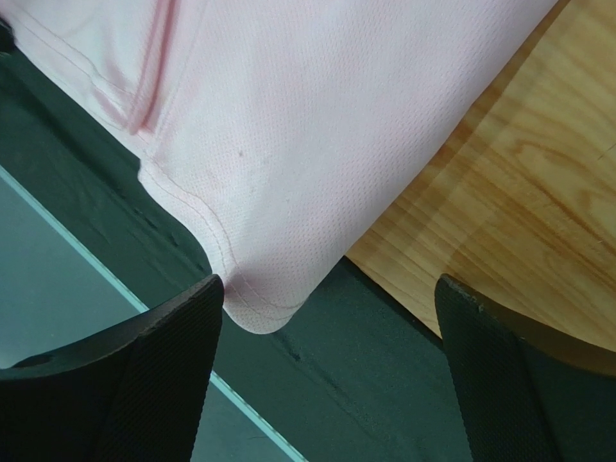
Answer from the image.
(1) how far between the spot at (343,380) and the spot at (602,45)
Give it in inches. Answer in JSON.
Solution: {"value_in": 6.3}
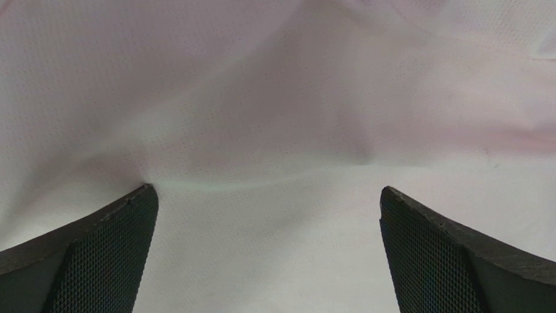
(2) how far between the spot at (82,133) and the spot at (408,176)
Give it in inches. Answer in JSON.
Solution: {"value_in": 5.7}
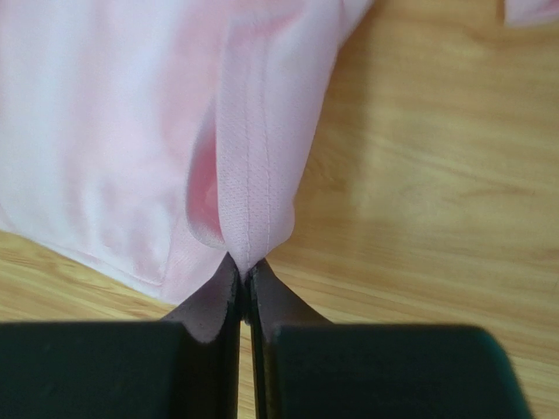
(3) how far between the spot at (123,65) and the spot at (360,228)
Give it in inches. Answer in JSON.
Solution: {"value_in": 6.7}
